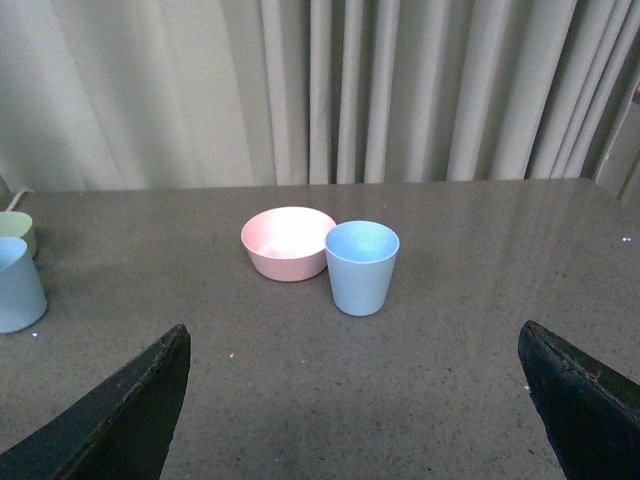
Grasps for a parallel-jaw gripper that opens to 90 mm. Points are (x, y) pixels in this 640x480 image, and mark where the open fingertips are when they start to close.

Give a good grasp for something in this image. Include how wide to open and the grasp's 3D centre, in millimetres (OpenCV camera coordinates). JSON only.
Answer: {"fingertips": [[317, 272], [403, 281]], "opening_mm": 89, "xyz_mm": [40, 33, 411]}

